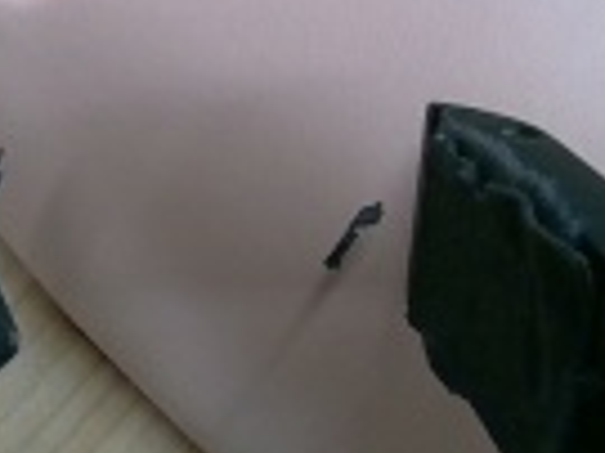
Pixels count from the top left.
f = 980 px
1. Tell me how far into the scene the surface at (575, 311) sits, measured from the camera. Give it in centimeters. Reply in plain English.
In this image, the depth of the surface at (575, 311) is roughly 8.2 centimeters.
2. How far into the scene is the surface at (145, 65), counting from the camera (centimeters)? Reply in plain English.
The range from the camera to the surface at (145, 65) is 12.8 centimeters.
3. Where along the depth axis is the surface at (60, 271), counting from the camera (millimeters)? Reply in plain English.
The surface at (60, 271) has a depth from the camera of 145 millimeters.
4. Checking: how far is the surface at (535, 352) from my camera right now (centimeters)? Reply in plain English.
The surface at (535, 352) is at a depth of 8.8 centimeters.
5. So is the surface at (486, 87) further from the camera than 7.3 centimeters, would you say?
yes
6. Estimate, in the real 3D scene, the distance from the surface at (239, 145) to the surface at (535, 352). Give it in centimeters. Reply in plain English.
The 3D distance between the surface at (239, 145) and the surface at (535, 352) comes to 5.2 centimeters.
